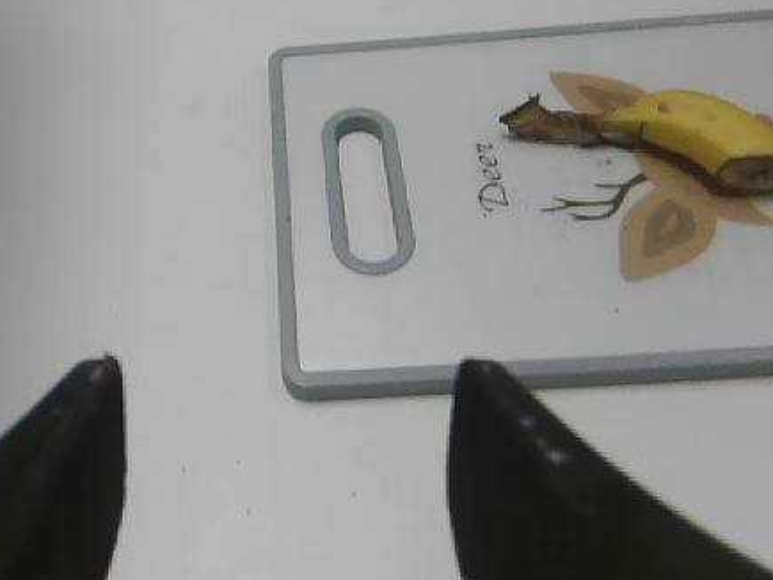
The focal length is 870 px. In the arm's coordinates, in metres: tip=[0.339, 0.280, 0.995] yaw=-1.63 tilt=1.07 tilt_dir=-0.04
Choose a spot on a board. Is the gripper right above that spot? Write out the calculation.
Board: at (477, 328)
Where the gripper would land: below the image
Gap right in the image ≈ 0.083 m
Gap up in the image ≈ 0.155 m
Image right, in the arm's axes = (cos(yaw), sin(yaw)) = (cos(-1.63), sin(-1.63)) = (-0.059, -0.998)
Image up, in the arm's axes = (-sin(yaw), cos(yaw)) = (0.998, -0.059)
Move = gap right × image right + gap up × image up = 0.083 × (-0.059, -0.998) + 0.155 × (0.998, -0.059) = (0.150, -0.092) m
Target = tip + move = (0.339, 0.280) + (0.150, -0.092) = (0.489, 0.188) m
Length of the move = √(0.150² + (-0.092)²) = 0.176 m
Lined up (within 0.02 m)? 0.176 ≥ 0.02, so no
